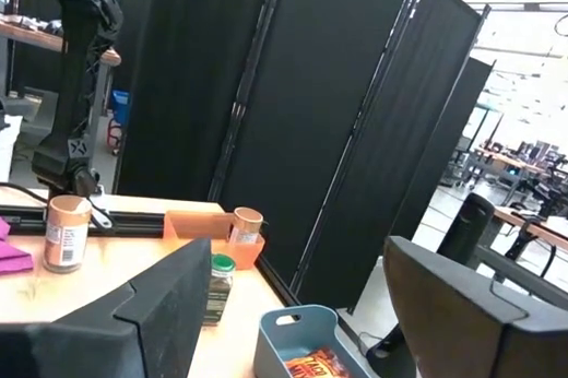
Measured end to end, the tan jar seen at <69, 208> is approximately 0.120 meters.
The tan jar seen at <69, 208> appears at a camera distance of 0.532 meters.
